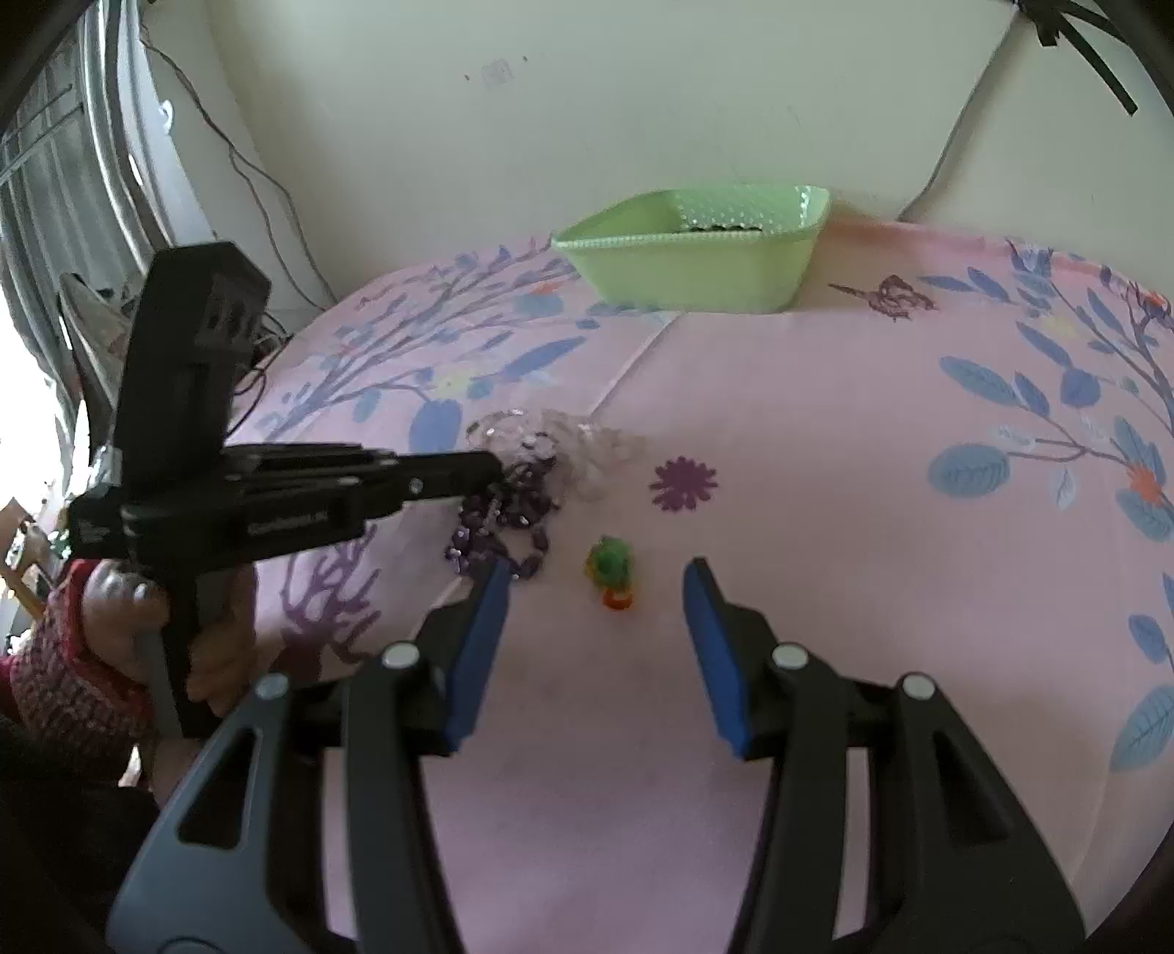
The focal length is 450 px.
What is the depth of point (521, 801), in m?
0.099
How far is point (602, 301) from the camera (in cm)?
30.3
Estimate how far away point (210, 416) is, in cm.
12.1
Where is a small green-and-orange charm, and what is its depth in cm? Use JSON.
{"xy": [611, 569], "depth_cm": 13.8}
